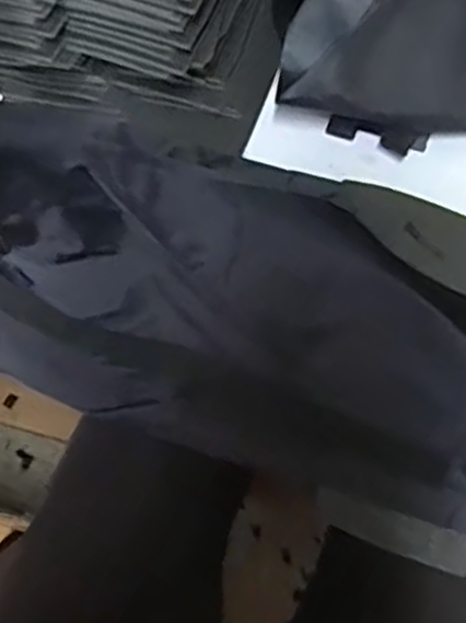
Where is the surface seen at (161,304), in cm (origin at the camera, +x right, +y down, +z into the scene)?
(-4.5, -0.3, 50.3)

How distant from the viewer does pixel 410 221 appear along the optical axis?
496 millimetres

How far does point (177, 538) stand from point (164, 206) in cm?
25.5

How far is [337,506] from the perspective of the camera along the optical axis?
0.433m

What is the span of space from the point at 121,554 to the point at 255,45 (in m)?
0.391

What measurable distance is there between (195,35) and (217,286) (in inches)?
6.02

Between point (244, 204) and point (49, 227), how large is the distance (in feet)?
0.427

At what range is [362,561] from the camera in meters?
0.565

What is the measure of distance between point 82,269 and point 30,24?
5.88 inches

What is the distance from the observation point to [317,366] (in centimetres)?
47.9

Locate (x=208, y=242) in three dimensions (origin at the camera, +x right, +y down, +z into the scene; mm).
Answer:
(-15, -45, 518)

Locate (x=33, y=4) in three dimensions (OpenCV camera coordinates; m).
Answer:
(-0.115, -0.178, 0.470)

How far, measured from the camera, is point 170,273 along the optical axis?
51.1 centimetres

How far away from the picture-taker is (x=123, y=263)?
51.4cm

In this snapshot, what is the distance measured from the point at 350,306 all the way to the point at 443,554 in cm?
16.3

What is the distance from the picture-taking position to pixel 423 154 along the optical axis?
0.534 m

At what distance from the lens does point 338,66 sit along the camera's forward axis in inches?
19.14

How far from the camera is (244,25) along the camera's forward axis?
0.550 metres
